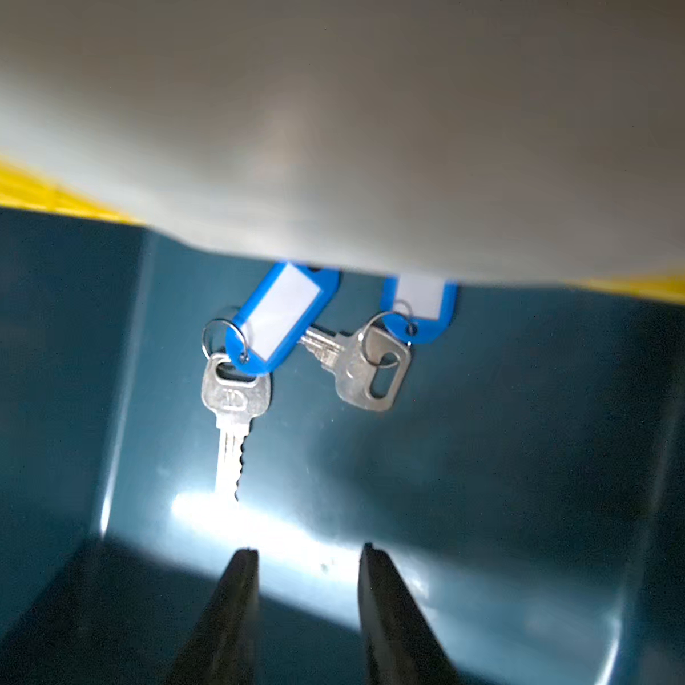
**The blue-tagged key near [294, 291] within 0.04 metres of the fingers' ends? Return a boolean.**
False

